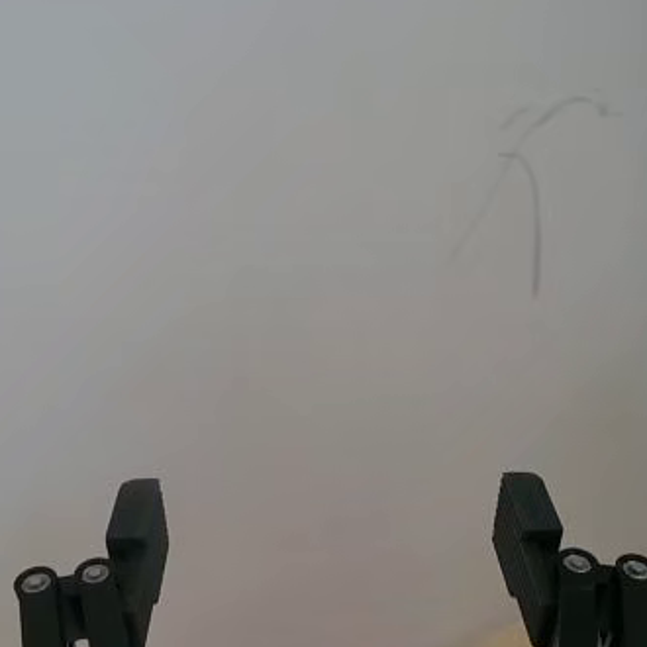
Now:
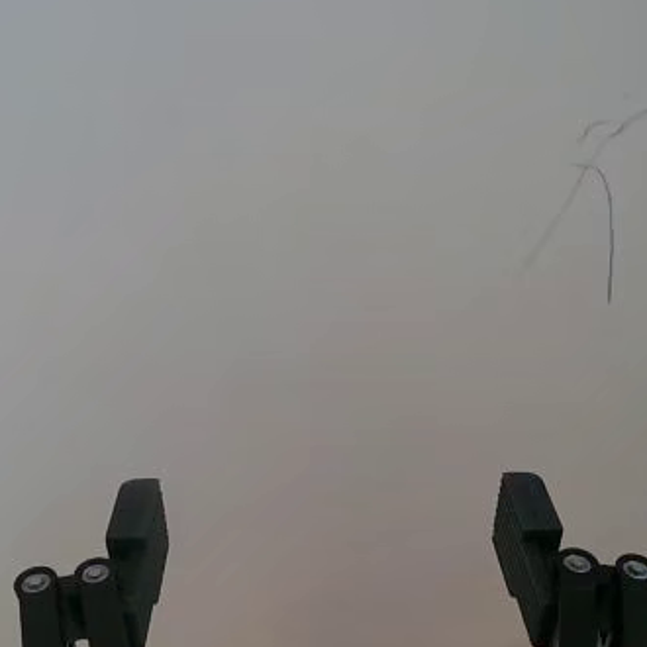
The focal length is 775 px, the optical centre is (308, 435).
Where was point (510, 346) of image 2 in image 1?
[436, 339]
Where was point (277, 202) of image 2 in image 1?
[189, 185]
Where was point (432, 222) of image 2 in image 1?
[355, 210]
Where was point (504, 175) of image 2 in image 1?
[429, 162]
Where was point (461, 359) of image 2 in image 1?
[386, 354]
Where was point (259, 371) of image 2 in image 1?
[172, 367]
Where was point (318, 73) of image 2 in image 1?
[232, 47]
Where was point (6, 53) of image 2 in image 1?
out of view
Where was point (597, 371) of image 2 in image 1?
[523, 365]
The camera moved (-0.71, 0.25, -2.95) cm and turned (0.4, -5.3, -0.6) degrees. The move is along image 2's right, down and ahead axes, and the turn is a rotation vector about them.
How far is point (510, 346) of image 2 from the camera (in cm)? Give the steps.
Same point in image 1: (436, 339)
Lens distortion: small
Corrected for the turn = (436, 339) rotated by (-0.4, 5.3, 0.6) degrees = (512, 344)
Parallax in x = 512 - 510 = 2 px, too small to triangulate
Depth by eye ~ 60.1 cm
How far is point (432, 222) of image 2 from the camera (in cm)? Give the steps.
Same point in image 1: (355, 210)
Lens distortion: small
Corrected for the turn = (355, 210) rotated by (-0.4, 5.3, 0.6) degrees = (430, 215)
Parallax in y = 215 - 222 = -7 px, too small to triangulate
Depth by eye ~ 54.7 cm
